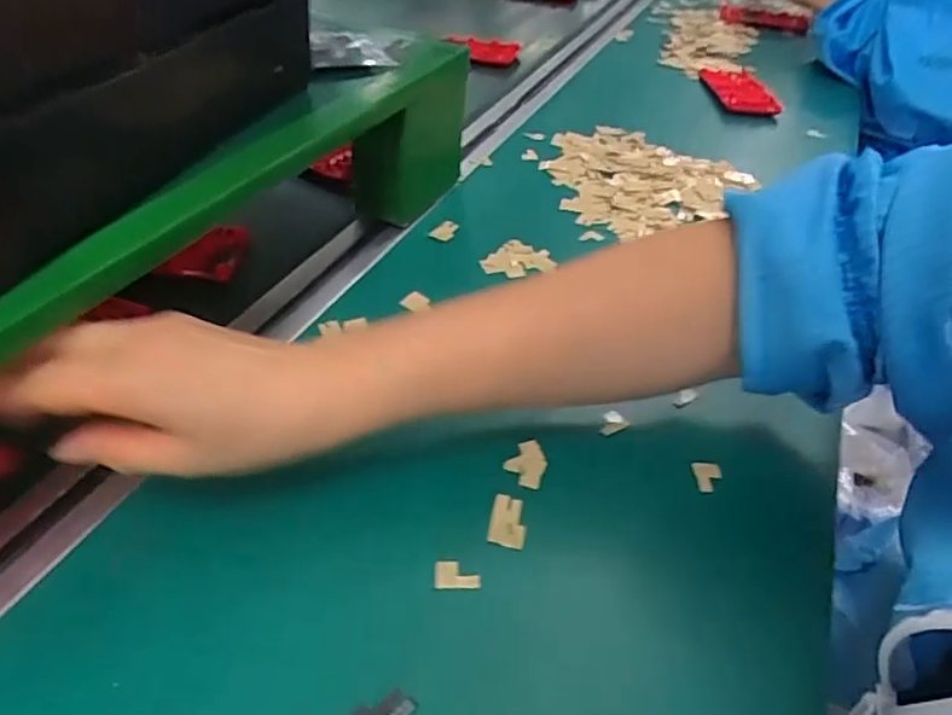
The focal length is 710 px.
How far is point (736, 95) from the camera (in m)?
0.783
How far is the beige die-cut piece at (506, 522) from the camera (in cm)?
33.1
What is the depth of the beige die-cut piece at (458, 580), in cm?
30.8
